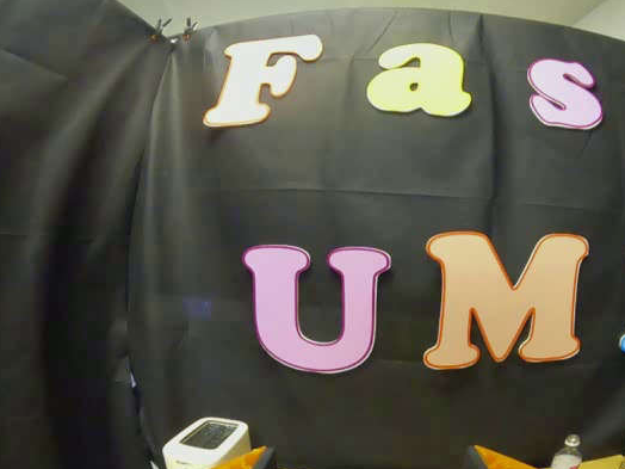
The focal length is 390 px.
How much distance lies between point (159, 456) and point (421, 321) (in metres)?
0.764

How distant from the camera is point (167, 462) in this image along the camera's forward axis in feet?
1.691

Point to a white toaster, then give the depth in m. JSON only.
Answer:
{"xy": [205, 444], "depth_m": 0.586}

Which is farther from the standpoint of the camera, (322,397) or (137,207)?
(137,207)

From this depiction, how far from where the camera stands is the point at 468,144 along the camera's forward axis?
71.5 cm

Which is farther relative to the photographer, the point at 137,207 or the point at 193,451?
the point at 137,207

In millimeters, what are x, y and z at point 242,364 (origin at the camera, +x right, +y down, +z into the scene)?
(-155, 304, 752)

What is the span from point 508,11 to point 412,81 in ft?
2.367

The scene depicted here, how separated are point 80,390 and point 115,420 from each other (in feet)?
0.450

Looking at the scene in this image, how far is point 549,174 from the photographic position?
2.197 ft

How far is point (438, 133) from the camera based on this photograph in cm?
73.3

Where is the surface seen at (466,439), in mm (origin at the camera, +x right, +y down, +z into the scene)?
(309, 481, 636)

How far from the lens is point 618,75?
2.161 feet

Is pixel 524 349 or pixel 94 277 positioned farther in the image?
pixel 94 277

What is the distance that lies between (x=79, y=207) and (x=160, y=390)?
505mm

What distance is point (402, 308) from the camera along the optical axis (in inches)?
27.54

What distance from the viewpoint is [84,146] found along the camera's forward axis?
0.734 m

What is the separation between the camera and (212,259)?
0.796 m

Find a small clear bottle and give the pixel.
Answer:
[564, 460]
